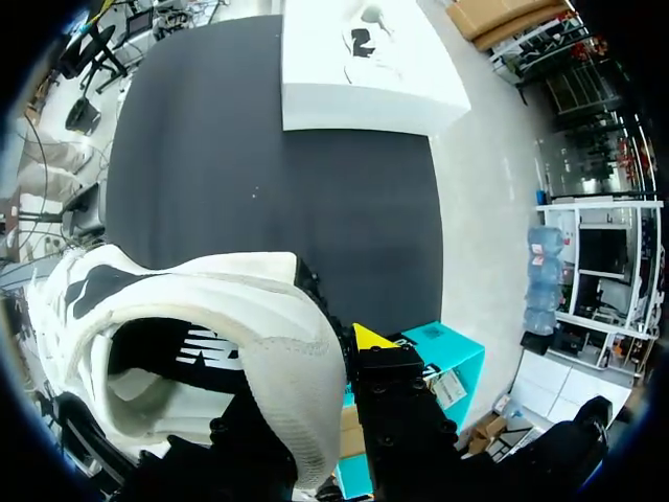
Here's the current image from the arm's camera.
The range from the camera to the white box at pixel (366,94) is 0.248 m.
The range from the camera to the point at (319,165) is 0.364 m.
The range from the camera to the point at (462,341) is 0.326 m.
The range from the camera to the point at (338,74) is 0.357 m.
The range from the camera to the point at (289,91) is 0.223 m.
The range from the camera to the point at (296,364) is 0.063 m.
